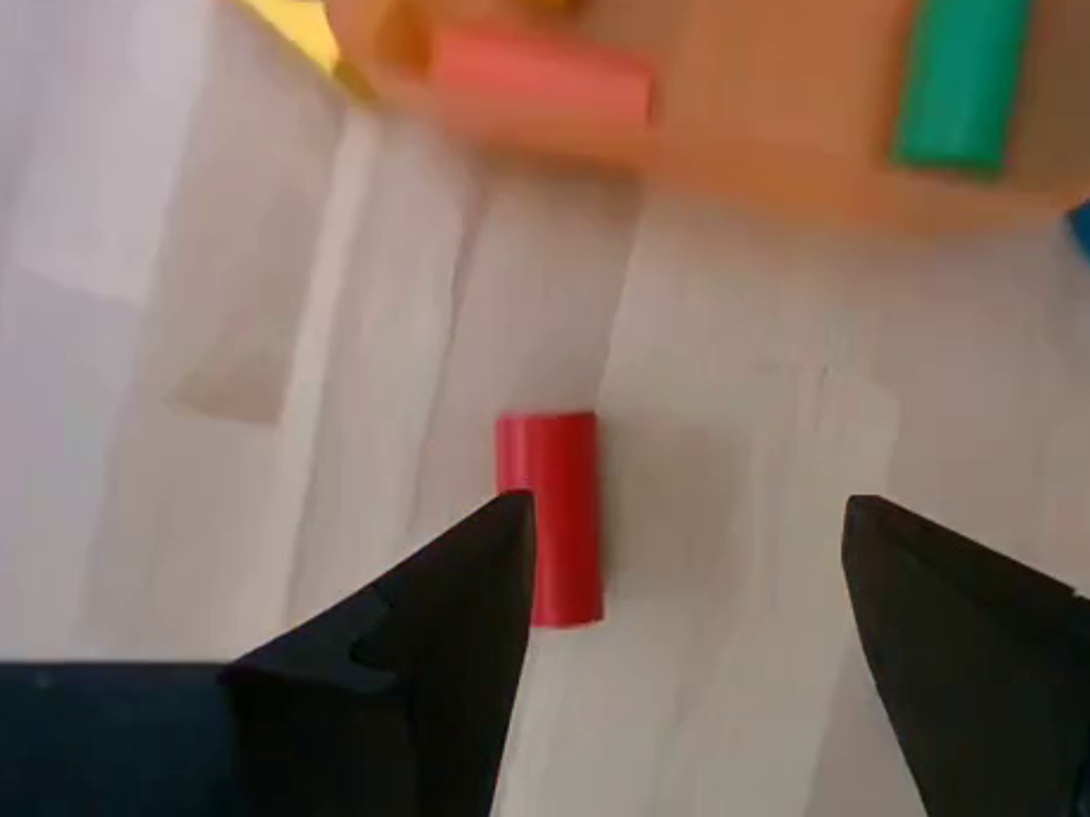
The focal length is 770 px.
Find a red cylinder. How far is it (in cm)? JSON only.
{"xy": [543, 441], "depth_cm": 21.7}
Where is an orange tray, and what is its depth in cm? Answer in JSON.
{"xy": [771, 46], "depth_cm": 23.6}
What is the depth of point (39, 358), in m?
0.24
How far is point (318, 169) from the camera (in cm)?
23.6
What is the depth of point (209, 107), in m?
0.24
